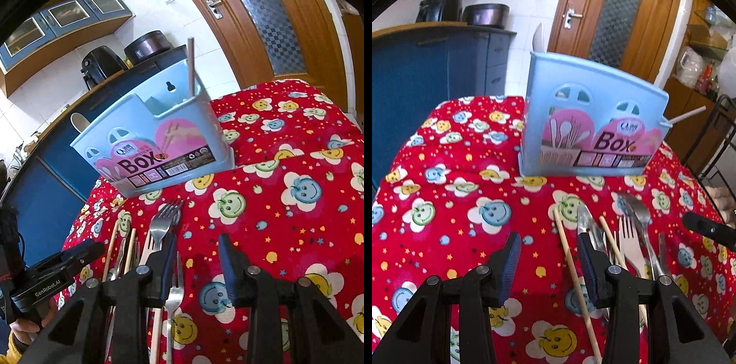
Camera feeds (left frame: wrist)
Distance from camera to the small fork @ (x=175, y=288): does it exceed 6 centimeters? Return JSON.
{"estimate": true}
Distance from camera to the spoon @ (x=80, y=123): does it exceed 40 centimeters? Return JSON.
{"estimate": false}
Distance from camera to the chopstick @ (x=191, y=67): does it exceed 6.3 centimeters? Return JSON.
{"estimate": true}
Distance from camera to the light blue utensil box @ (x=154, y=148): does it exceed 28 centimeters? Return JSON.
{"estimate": false}
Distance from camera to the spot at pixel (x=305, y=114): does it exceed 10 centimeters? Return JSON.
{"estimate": true}
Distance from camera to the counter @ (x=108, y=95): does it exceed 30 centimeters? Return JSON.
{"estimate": true}
